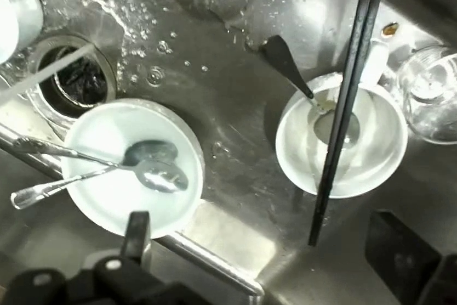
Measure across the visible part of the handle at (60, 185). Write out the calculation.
True span ≈ 12.2 cm
Endpoints: (11, 202), (116, 167)
Apparent span = sqrt((116 - 11)^2 + (202 - 167)^2) = 111 px
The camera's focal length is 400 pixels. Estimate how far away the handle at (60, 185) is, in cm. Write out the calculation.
Depth = focal length * true span / apparent span = 400 * 12.2 / 111 = 44.0 cm
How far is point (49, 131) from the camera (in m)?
0.52
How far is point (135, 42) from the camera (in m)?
0.44
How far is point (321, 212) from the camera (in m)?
0.38
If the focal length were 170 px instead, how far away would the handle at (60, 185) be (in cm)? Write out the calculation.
Depth = focal length * true span / apparent span = 170 * 12.2 / 111 = 18.7 cm
